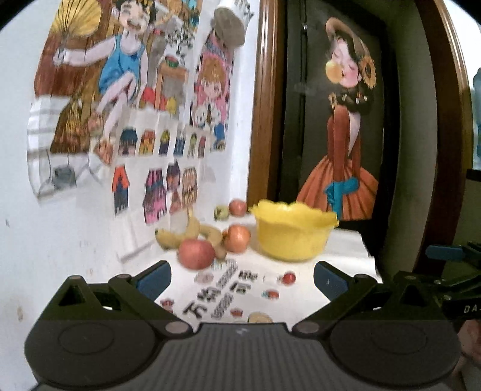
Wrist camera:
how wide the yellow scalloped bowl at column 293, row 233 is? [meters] 0.162 meters
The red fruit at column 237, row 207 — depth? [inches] 31.1 inches
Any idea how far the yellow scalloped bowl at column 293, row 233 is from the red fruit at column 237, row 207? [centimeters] 38.1 centimeters
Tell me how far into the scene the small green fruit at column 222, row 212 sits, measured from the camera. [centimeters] 73.5 centimeters
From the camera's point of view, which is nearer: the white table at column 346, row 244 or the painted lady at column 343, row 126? the white table
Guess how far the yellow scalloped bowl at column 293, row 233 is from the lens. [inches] 16.9 inches
